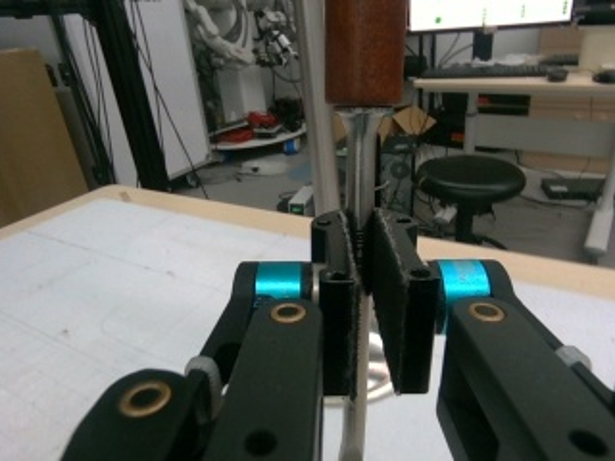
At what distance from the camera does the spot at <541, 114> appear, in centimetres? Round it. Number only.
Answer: 203
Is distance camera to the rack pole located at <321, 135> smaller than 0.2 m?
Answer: No
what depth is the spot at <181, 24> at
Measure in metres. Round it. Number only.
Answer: 2.65
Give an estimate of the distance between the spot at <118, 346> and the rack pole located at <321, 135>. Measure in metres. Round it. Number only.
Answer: 0.28
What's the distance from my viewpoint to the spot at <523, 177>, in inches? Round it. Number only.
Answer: 46
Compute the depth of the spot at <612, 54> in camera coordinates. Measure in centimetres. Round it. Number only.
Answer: 131
